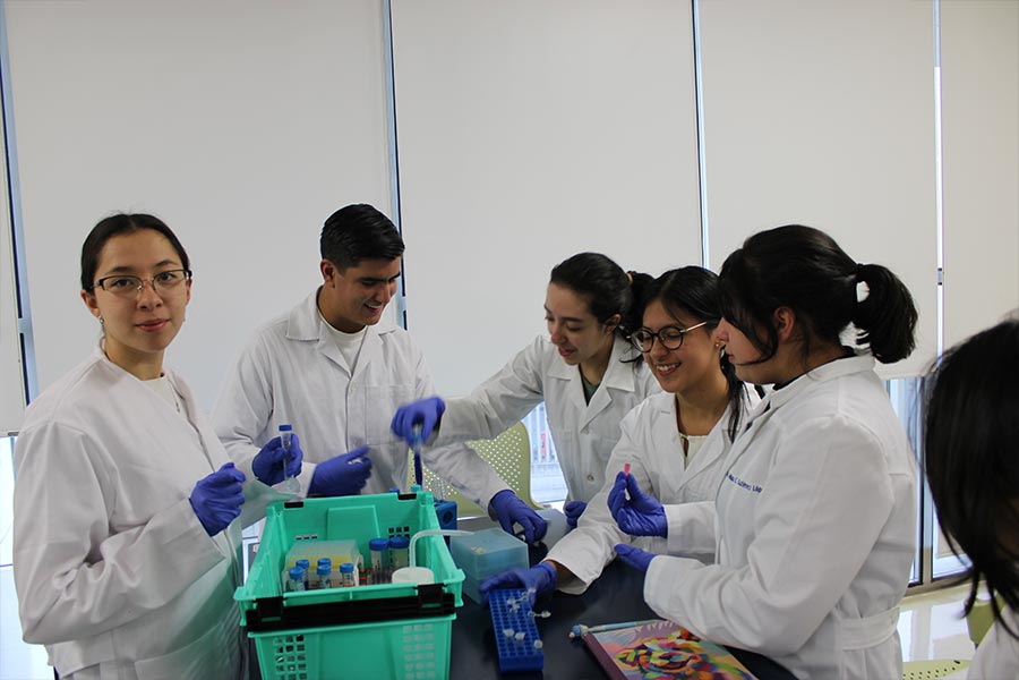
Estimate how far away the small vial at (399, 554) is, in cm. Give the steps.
Opposite edges: (398, 536), (398, 569)
Real span ~ 6.5 cm
Span in pixels = 569 - 536 = 33 px
Focal length ~ 720 px
Distance = focal length * real span / span in pixels = 720 * 6.5 / 33 = 141.8 cm
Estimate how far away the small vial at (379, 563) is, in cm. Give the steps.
Opposite edges: (378, 537), (380, 583)
Real span ~ 8.9 cm
Span in pixels = sqrt((380 - 378)**2 + (583 - 537)**2) = 46 px
Distance = focal length * real span / span in pixels = 720 * 8.9 / 46 = 139.3 cm
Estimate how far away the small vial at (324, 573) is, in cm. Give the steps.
Opposite edges: (324, 558), (324, 588)
Real span ~ 5.1 cm
Span in pixels = 588 - 558 = 30 px
Distance = focal length * real span / span in pixels = 720 * 5.1 / 30 = 122.4 cm
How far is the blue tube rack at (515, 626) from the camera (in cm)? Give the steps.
Opposite edges: (509, 588), (523, 673)
Real span ~ 15.0 cm
Span in pixels = sqrt((523 - 509)**2 + (673 - 588)**2) = 86 px
Distance = focal length * real span / span in pixels = 720 * 15.0 / 86 = 125.6 cm
